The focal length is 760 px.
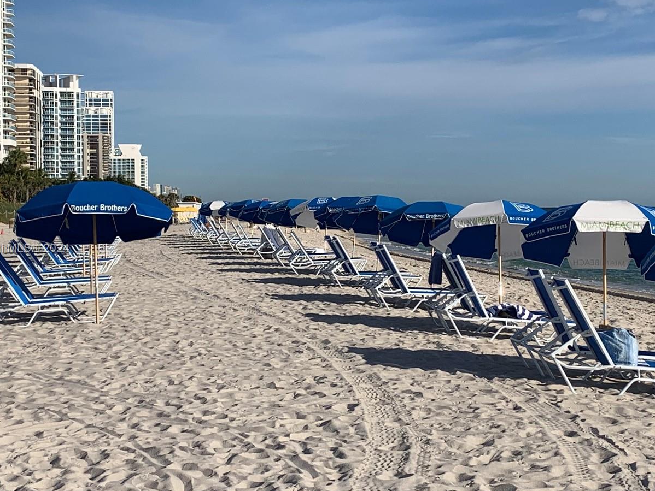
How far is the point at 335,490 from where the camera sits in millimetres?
3873

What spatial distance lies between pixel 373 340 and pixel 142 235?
4.13 metres

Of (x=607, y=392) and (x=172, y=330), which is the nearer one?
(x=607, y=392)

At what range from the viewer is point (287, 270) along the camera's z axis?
16941 millimetres

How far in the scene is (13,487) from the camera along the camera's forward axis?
386cm

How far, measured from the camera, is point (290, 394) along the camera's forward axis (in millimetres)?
5809

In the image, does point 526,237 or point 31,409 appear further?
point 526,237

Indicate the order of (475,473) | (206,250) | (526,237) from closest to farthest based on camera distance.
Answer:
1. (475,473)
2. (526,237)
3. (206,250)

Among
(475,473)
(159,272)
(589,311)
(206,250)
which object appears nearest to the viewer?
(475,473)

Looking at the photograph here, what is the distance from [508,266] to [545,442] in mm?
22218

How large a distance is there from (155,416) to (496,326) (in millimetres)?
4665

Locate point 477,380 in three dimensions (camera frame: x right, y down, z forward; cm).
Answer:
(123, 112, 628)

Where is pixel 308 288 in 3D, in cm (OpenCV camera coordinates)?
(-34, 75, 1337)

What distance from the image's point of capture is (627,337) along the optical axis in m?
5.88

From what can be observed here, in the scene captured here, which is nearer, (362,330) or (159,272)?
(362,330)

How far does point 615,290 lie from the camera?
60.0 ft

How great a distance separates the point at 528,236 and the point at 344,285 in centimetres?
617

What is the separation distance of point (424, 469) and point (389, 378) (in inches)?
85.7

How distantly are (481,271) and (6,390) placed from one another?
17171mm

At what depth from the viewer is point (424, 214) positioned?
1245 cm

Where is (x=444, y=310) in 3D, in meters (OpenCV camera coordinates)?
(1.32, 0.74, 8.63)

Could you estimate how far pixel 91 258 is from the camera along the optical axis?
40.4ft

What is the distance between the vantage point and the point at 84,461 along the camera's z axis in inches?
168
